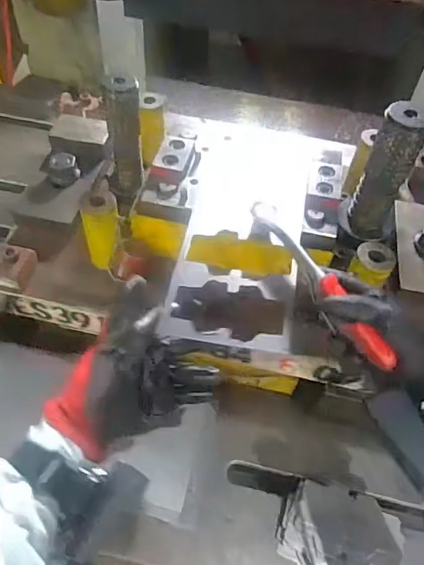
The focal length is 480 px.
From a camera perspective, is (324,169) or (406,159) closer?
(406,159)

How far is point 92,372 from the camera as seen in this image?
0.366 metres

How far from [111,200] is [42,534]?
32.9 cm

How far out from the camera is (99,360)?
1.212ft

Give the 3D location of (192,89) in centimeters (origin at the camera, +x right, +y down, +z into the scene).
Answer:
(-5.8, -57.2, 139.8)

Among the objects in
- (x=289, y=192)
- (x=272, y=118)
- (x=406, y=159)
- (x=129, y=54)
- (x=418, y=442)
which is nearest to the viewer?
(x=418, y=442)

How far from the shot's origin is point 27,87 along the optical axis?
1.169m

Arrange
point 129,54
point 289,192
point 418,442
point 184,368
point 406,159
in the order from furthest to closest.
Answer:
1. point 129,54
2. point 289,192
3. point 406,159
4. point 184,368
5. point 418,442

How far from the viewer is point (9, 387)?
0.549 meters

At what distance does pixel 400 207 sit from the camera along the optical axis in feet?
2.094

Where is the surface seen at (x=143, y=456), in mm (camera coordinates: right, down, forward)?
(-74, 186, 511)

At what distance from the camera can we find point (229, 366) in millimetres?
568

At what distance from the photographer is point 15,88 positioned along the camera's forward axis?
46.07 inches

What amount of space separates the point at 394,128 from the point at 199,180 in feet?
0.716

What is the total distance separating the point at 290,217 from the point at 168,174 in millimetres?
152

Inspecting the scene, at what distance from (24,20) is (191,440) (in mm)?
879

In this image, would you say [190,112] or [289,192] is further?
[190,112]

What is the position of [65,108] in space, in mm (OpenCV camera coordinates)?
(-225, -267, 722)

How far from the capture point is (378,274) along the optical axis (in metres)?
0.490

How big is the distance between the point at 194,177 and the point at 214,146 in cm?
6.7

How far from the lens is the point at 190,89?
139.7cm

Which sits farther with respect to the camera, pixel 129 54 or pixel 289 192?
pixel 129 54

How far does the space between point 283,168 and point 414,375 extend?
11.82 inches
